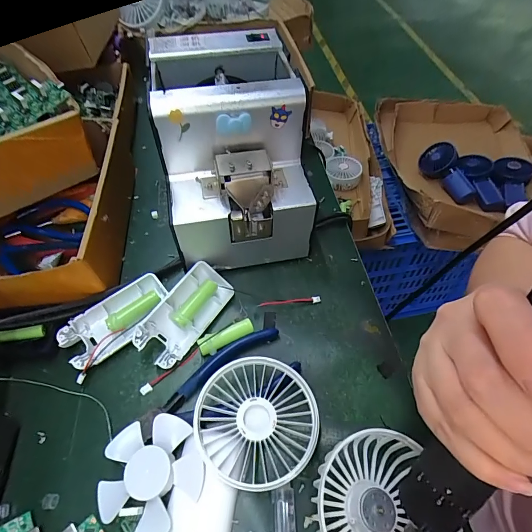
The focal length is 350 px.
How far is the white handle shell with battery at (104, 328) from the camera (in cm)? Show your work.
Edge pixels: (68, 362), (161, 282)
True size: about 10.7 cm
Size in pixels = sqrt((161 - 68)^2 + (362 - 282)^2) = 123 px
Depth = focal length * true size / size in pixels = 350 * 10.7 / 123 = 30.4 cm
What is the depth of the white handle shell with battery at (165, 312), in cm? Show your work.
Edge pixels: (214, 270), (139, 351)
True size: about 9.7 cm
Size in pixels = sqrt((214 - 139)^2 + (351 - 270)^2) = 110 px
Depth = focal length * true size / size in pixels = 350 * 9.7 / 110 = 30.9 cm
